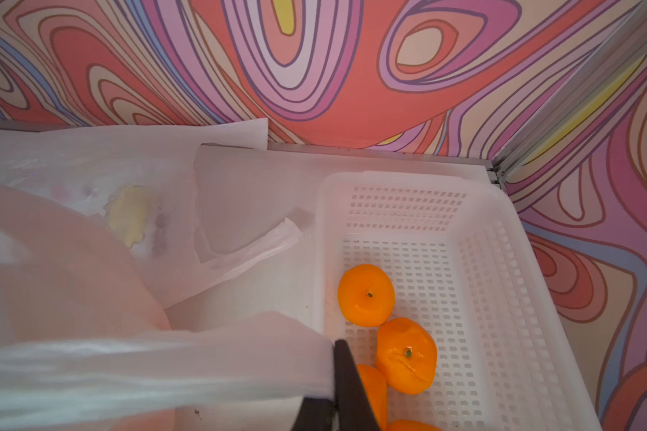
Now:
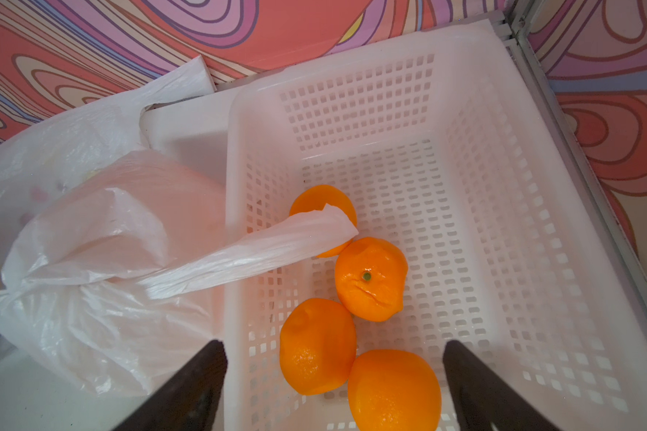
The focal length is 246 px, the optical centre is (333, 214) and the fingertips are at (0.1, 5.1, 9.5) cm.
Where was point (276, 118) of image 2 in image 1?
[344, 202]
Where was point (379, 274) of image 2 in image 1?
[418, 353]
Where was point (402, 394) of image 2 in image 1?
out of view
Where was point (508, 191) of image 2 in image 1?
[510, 306]
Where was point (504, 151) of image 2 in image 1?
[509, 277]
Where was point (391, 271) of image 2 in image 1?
[428, 352]
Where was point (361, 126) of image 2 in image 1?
[399, 221]
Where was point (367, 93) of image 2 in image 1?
[414, 203]
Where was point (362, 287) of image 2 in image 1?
[405, 362]
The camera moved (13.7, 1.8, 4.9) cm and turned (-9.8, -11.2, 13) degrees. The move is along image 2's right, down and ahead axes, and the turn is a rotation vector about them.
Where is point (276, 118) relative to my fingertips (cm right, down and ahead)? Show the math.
In image 1: (344, 202)
Lens distortion: small
Without the rotation = (344, 202) rotated by (9.8, 11.2, -13) degrees = (386, 150)
Disparity in x = 386 − 276 = 110 px
Pixels from centre = 386 − 333 = 53 px
Depth = (focal length × move right − pixels from centre × move ahead) ÷ disparity = (246 × 13.7 − 53 × 4.9) ÷ 110 = (3370.2 − 259.7) ÷ 110 = 3110.5 ÷ 110 = 28.3 cm
Right of the camera ≈ -6.5 cm
Down from the camera ≈ -10.2 cm
From the fingertips = (right, down, depth) − fingertips = (-6.5, -10.2, 28.3) − (0.1, 5.1, 9.5) = (-6.6, -15.3, 18.8) cm
Between the fingers? no
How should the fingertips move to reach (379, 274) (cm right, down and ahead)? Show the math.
In image 1: (418, 353)
Lens distortion: small
Without the rotation = (418, 353) rotated by (9.8, 11.2, -13) degrees = (494, 285)
Disparity in x = 494 − 379 = 115 px
Pixels from centre = 494 − 333 = 161 px
Depth = (focal length × move right − pixels from centre × move ahead) ÷ disparity = (246 × 13.7 − 161 × 4.9) ÷ 115 = (3370.2 − 788.9) ÷ 115 = 2581.3 ÷ 115 = 22.4 cm
Right of the camera ≈ 4.2 cm
Down from the camera ≈ 5.1 cm
From the fingertips = (right, down, depth) − fingertips = (4.2, 5.1, 22.4) − (0.1, 5.1, 9.5) = (4.1, 0.0, 12.9) cm
Between the fingers? no
